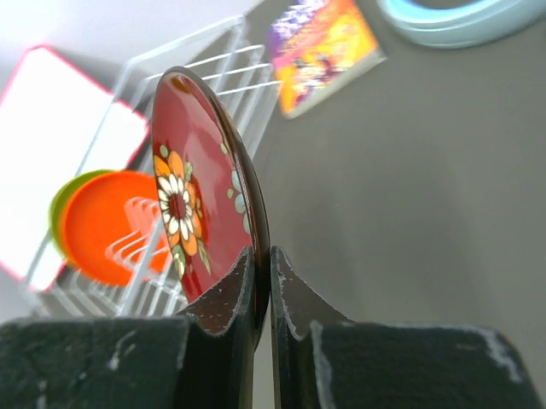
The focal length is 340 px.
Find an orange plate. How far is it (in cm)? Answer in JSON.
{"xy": [94, 221], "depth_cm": 41.8}
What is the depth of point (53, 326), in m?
0.034
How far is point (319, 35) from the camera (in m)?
0.428
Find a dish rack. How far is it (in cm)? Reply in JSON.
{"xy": [237, 74], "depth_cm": 53.8}
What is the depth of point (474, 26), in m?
0.290
